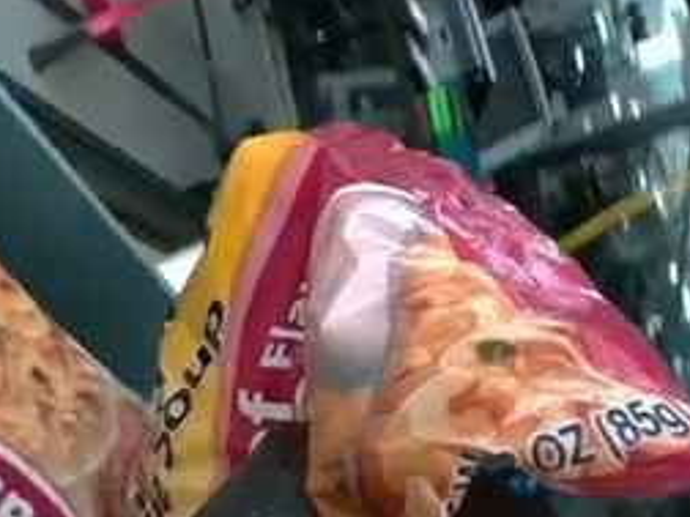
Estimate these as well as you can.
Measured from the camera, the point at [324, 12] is 3.56 m away.
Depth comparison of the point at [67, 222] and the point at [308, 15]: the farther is the point at [308, 15].
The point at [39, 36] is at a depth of 1.98 m.
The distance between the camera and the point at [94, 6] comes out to 2.25 m.
